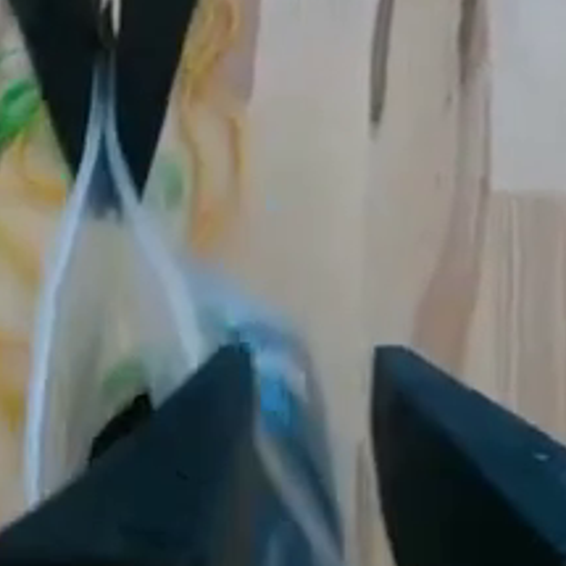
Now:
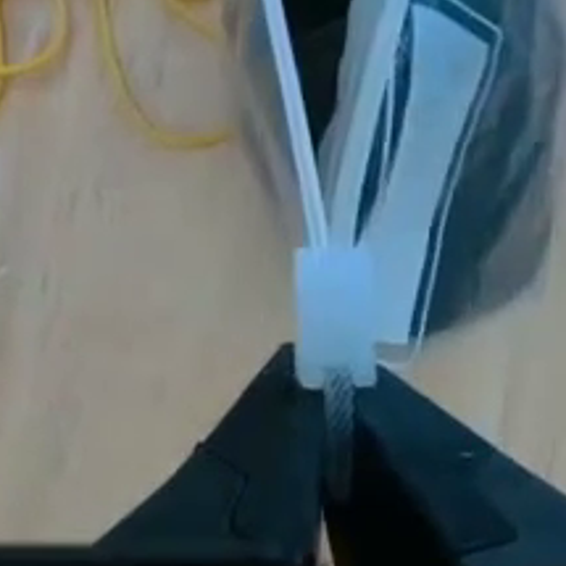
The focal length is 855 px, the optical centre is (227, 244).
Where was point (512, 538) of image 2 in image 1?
on the gripper
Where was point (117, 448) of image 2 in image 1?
out of view
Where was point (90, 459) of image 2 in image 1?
out of view
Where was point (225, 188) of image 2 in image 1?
out of view
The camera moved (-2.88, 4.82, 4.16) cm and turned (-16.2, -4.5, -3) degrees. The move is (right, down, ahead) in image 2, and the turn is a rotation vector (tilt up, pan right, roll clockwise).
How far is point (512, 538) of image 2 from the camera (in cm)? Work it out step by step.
Same point in image 1: it moves with the camera, so can't triangulate
Depth ≈ 6.0 cm
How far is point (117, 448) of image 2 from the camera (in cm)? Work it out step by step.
Same point in image 1: out of view, so can't triangulate
Depth ≈ 22.8 cm
